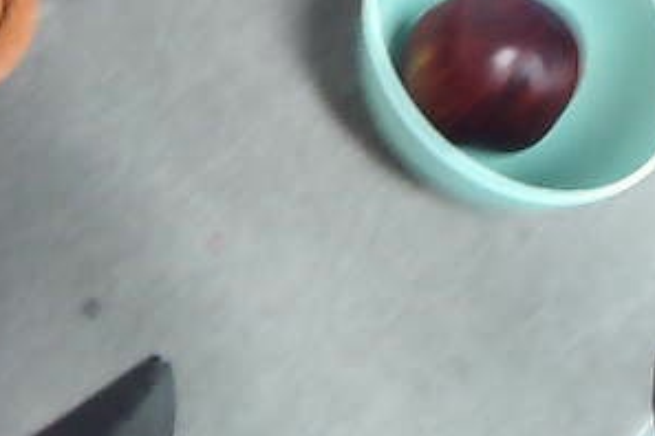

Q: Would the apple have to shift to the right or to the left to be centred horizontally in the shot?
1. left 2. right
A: 1.
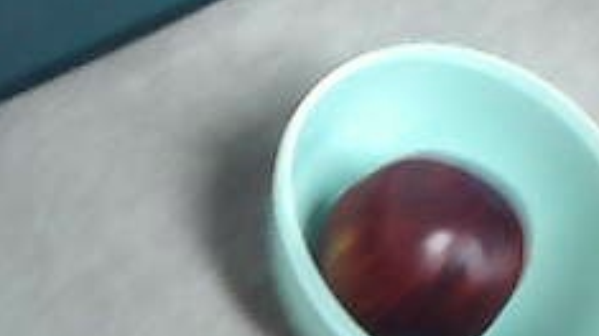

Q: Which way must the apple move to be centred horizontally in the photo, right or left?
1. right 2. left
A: 2.
